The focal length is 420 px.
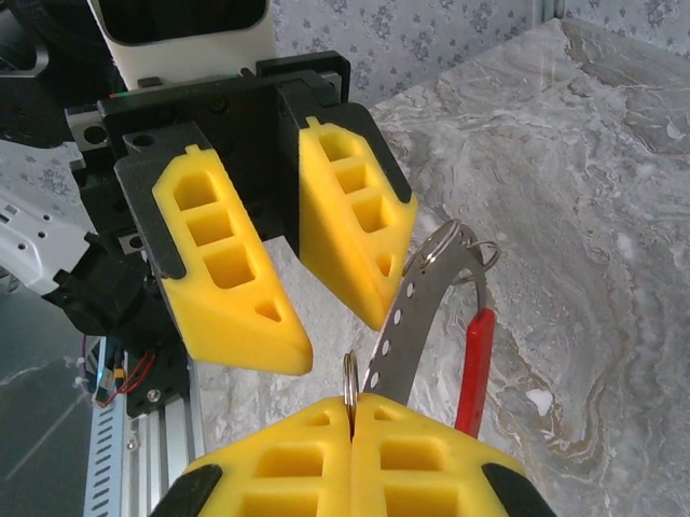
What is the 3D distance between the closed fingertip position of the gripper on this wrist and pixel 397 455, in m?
0.022

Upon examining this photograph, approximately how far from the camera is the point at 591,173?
1.542 feet

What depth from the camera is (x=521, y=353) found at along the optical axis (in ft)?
1.207

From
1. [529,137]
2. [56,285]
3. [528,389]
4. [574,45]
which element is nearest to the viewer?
[528,389]

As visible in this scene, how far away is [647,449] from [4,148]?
2.696 feet

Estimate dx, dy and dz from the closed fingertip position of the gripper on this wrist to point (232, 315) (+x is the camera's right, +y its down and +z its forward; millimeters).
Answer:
(-27, -22, 4)

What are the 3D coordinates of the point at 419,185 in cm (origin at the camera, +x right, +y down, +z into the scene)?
(9.5, -9.4, 54.3)

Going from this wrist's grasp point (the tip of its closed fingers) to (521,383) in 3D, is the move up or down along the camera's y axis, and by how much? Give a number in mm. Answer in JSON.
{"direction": "down", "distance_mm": 70}

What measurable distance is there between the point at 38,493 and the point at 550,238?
23.15 inches

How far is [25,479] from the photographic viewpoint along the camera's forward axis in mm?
443

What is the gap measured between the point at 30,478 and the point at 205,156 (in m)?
0.512

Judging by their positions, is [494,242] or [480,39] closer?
[494,242]

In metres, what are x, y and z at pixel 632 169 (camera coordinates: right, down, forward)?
(0.313, -0.098, 0.457)

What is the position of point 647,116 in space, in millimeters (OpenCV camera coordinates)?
(361, -171, 499)

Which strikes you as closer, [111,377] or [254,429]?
[254,429]

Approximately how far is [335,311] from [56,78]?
12.80 inches

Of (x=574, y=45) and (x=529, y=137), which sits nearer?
(x=529, y=137)

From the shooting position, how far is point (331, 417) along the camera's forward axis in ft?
0.267

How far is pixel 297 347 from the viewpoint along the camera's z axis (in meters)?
0.099

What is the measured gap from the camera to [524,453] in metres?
0.319

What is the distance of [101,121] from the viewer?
12.8 centimetres

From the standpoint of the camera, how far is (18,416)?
0.502m

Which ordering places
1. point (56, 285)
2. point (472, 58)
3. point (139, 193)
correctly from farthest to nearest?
point (472, 58) > point (56, 285) > point (139, 193)

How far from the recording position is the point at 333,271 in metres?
0.136

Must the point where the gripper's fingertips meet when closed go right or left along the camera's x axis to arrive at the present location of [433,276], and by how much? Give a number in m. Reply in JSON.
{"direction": "right", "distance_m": 0.025}

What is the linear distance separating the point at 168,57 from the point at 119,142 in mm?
32

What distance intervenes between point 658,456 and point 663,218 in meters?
0.232
